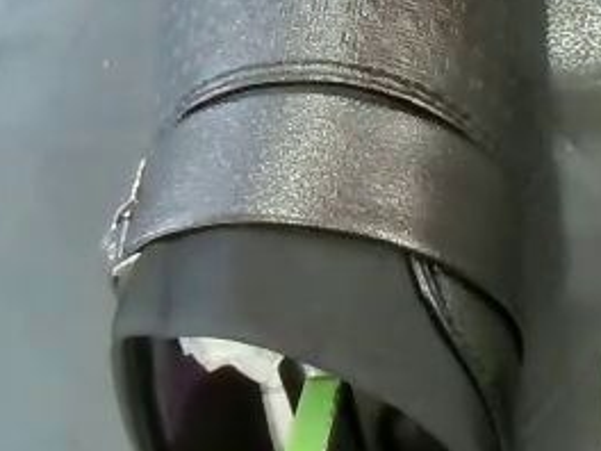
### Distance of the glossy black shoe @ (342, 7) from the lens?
13.3 cm

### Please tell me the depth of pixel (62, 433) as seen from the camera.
28.0 cm

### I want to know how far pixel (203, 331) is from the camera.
11.7 cm

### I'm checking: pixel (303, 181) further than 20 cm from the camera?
No

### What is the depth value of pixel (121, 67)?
23.5 cm

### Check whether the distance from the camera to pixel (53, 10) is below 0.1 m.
No

